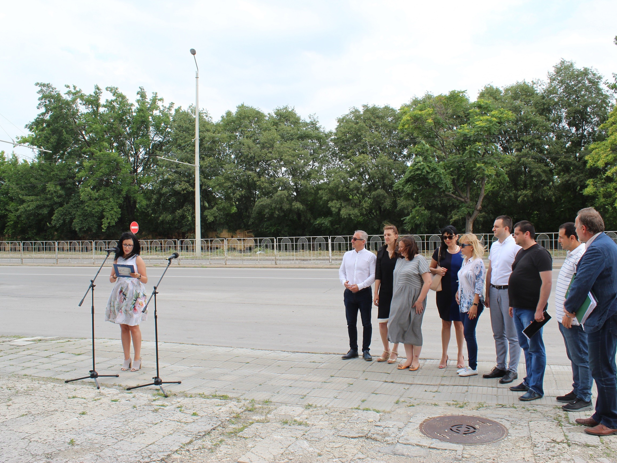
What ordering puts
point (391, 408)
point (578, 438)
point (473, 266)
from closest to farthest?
point (578, 438) < point (391, 408) < point (473, 266)

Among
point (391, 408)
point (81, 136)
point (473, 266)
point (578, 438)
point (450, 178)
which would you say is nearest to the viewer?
point (578, 438)

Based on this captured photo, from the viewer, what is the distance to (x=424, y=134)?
113ft

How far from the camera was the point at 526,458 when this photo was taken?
3359 millimetres

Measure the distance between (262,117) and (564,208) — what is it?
29.9 metres

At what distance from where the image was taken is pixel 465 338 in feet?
18.4

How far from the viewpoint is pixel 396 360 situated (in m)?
6.38

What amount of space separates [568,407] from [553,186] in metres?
36.6

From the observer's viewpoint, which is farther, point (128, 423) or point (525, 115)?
point (525, 115)

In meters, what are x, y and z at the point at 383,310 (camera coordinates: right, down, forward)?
(1.00, 1.06, 6.22)

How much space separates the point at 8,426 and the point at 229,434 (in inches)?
81.0

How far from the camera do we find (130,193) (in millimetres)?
50212

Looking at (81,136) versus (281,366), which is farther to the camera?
(81,136)

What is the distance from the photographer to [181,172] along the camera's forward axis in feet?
151

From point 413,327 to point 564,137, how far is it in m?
37.1

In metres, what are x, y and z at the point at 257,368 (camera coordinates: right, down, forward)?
(-0.67, 1.79, 6.11)

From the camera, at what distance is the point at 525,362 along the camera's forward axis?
19.6ft

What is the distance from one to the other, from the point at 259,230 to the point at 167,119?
16.9 m

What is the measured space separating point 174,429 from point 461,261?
380cm

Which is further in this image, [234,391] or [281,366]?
[281,366]

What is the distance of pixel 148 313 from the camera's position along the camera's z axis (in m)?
10.7

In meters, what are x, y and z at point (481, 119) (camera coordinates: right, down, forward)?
(11.18, -7.23, 29.94)

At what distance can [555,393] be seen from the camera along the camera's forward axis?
4.74m
